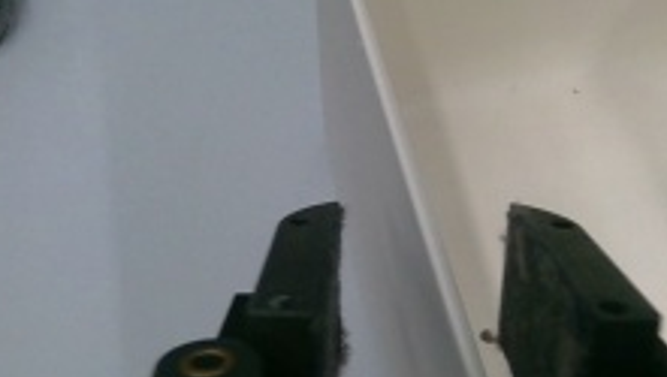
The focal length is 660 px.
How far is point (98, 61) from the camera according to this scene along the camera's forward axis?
26.9 cm

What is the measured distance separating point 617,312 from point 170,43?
236mm

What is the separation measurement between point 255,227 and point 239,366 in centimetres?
17.4

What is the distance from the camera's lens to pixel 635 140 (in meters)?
0.251

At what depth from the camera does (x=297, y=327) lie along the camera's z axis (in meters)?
0.073

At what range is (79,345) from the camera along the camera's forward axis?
223 millimetres

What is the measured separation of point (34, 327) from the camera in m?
0.225

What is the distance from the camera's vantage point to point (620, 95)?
10.15 inches

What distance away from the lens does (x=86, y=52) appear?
271mm

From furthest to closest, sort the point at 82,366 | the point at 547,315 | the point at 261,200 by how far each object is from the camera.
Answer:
the point at 261,200
the point at 82,366
the point at 547,315

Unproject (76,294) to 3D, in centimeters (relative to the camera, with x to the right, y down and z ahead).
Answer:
(-8.9, 3.7, 23.0)

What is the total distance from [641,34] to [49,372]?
0.248 m

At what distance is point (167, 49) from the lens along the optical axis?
0.272 meters

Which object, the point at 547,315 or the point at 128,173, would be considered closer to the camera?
the point at 547,315

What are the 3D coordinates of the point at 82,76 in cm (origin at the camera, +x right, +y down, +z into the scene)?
(-9.9, -4.4, 26.6)

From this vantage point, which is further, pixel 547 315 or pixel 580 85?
pixel 580 85

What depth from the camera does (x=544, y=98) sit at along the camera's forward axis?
0.257 metres

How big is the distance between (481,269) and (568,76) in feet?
0.291

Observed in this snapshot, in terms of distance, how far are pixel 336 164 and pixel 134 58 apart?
99 millimetres

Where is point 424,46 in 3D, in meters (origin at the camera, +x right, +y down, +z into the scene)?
(0.033, -0.051, 0.239)

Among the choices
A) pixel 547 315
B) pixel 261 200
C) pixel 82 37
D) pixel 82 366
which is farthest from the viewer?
pixel 82 37

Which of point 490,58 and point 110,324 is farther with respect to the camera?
point 490,58
